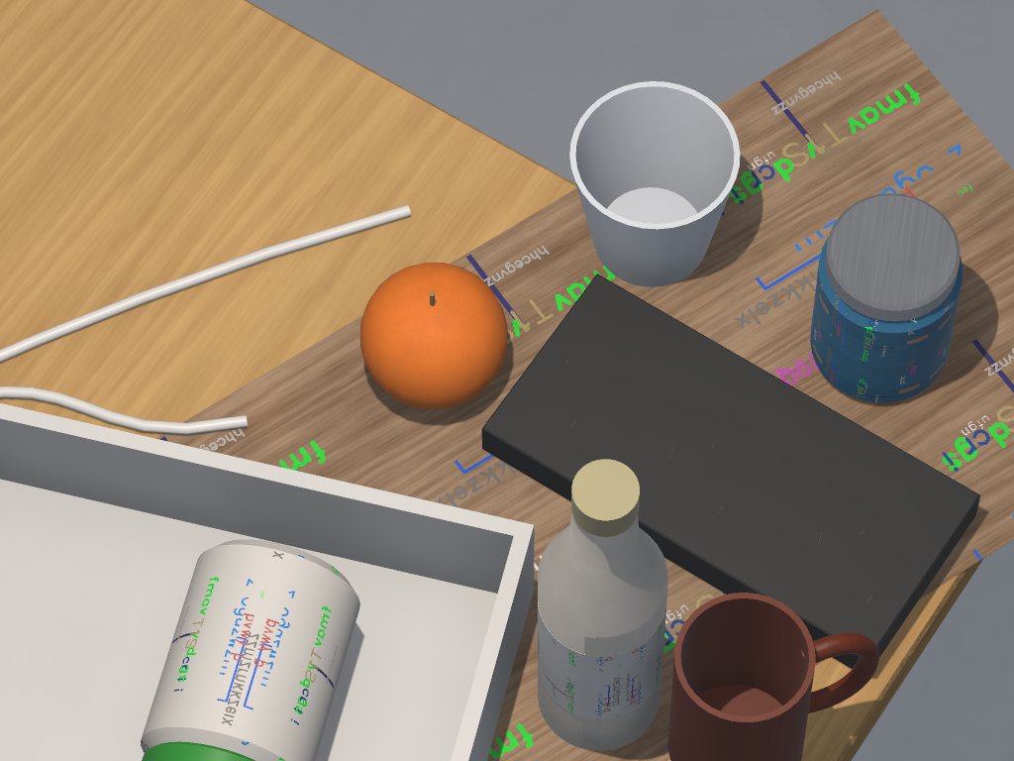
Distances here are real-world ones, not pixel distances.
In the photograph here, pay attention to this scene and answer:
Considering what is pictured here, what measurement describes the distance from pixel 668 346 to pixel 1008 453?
0.178m

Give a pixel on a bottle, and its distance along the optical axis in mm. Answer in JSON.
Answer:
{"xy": [601, 615], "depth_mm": 1953}

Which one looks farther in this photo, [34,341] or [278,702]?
[34,341]

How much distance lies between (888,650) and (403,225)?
33.9 cm

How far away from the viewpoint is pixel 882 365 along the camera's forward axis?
212.7 cm

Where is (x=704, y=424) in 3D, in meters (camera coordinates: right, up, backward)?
(0.098, -0.022, -2.138)

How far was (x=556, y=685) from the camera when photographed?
2035 millimetres

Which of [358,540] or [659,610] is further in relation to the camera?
[358,540]

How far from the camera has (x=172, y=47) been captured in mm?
2268

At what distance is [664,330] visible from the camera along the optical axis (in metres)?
2.162

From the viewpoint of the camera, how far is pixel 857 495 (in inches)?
83.44

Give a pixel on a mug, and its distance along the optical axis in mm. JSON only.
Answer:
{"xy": [754, 678], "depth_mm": 2085}

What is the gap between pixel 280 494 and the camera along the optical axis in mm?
2081

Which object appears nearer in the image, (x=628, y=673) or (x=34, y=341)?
(x=628, y=673)

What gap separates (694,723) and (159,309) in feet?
1.255

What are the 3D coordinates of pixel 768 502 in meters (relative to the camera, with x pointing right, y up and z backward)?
(0.129, -0.060, -2.118)

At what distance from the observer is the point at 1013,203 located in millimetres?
2221

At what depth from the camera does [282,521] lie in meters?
2.109

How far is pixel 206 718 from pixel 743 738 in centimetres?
25.0
